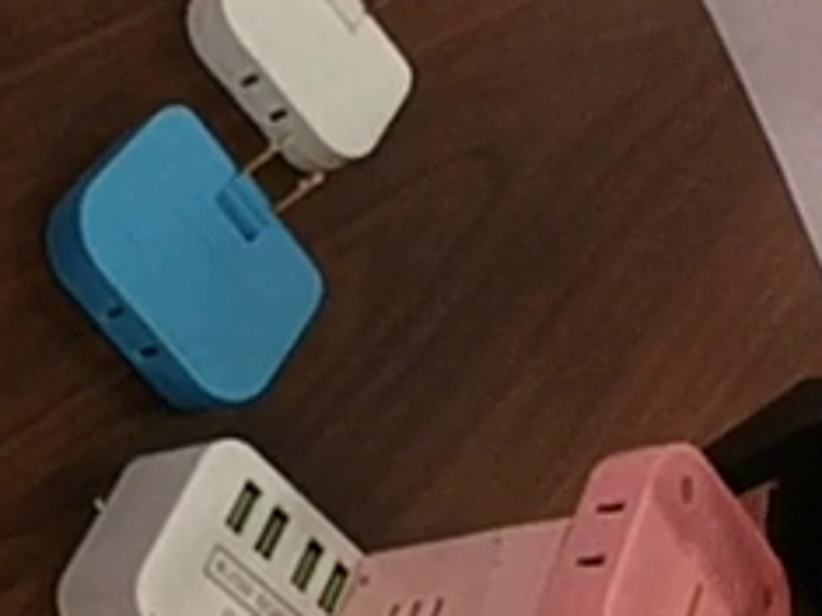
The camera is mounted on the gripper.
**Question:** Which direction on screen, down or up, brings the white adapter at (302,47) to the socket?
**Answer:** Down

**Question:** In camera terms, the target is the plug at (680,607): what left/right, up/down and forward/back move should the white adapter at (302,47) make to get there?
**Answer:** 0.076 m to the right; 0.132 m down; 0.102 m back

**Question:** Does the blue adapter at (187,257) need to move down or up in the image so that it reaches the white adapter at (302,47)?
**Answer:** Up

**Question:** Quick one: the blue adapter at (187,257) narrower than 0.1 m? Return a boolean.
**Answer:** True

